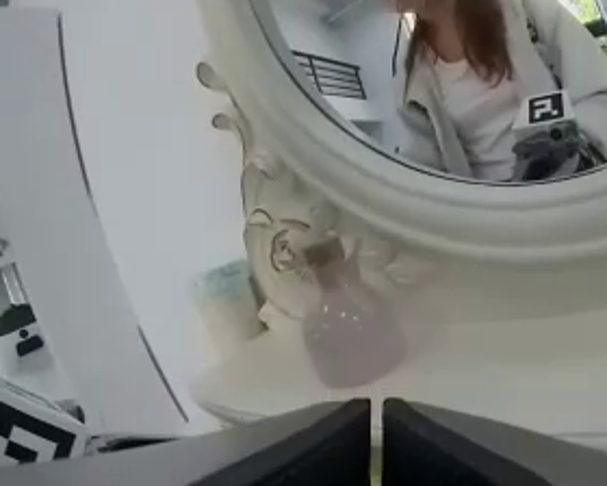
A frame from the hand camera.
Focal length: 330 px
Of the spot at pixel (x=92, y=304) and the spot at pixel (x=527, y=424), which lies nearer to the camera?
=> The spot at pixel (x=527, y=424)
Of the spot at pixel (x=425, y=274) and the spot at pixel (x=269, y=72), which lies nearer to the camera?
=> The spot at pixel (x=425, y=274)
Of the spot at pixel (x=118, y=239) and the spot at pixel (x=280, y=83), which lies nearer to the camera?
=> The spot at pixel (x=280, y=83)
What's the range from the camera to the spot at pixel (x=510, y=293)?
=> 20.5cm
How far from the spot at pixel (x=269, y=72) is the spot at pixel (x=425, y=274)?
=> 22.9cm
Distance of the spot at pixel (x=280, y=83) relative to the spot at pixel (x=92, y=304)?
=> 88.4cm
